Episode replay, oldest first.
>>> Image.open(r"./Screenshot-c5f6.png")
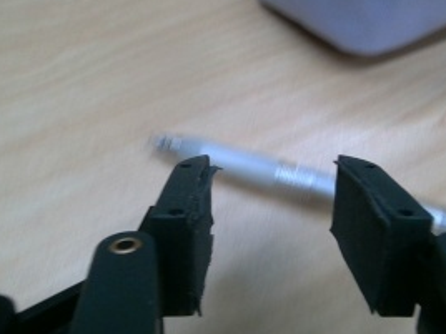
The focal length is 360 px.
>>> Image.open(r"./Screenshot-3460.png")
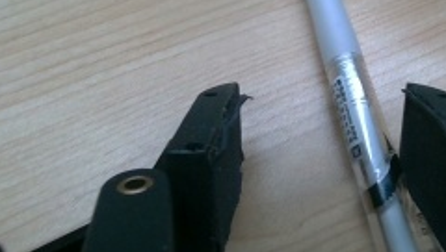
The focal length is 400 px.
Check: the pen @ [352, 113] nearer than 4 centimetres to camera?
nope
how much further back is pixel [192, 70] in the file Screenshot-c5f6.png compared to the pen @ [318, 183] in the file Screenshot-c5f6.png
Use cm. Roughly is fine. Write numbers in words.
five centimetres
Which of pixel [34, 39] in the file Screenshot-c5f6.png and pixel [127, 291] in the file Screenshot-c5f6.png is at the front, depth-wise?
pixel [127, 291] in the file Screenshot-c5f6.png
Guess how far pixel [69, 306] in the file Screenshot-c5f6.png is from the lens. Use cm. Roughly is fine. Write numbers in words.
seven centimetres
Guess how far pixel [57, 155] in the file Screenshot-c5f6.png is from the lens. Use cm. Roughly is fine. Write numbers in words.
fifteen centimetres
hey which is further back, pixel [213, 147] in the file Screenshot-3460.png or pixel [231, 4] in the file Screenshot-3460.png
pixel [231, 4] in the file Screenshot-3460.png
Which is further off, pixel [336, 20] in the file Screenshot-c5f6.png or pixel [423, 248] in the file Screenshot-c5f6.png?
pixel [336, 20] in the file Screenshot-c5f6.png
